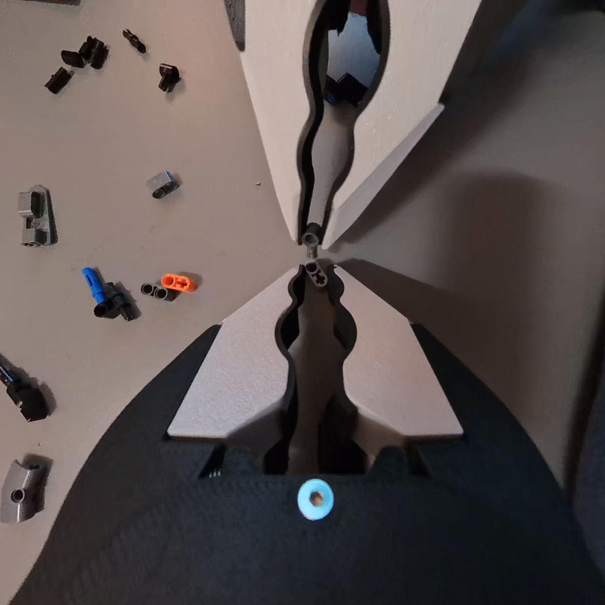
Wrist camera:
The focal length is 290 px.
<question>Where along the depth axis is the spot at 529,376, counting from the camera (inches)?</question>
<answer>5.3in</answer>
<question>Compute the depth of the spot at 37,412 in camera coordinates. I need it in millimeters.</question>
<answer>154mm</answer>
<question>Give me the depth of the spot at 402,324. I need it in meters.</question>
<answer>0.093m</answer>
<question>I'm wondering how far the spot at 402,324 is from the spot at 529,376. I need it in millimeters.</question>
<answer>93mm</answer>
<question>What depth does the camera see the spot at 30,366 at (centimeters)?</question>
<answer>16.4cm</answer>
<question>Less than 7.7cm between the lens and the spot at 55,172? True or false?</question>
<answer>false</answer>
